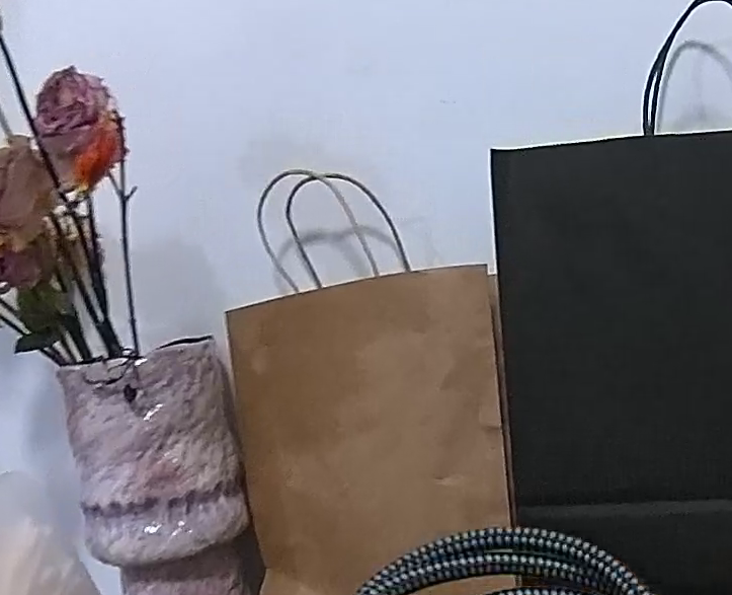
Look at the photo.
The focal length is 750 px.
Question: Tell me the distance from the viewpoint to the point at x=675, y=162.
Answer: 372 mm.

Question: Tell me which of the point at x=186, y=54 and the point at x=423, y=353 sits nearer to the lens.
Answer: The point at x=423, y=353.

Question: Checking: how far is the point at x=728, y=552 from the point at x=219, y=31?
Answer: 542 mm.

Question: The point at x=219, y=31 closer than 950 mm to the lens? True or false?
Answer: True.

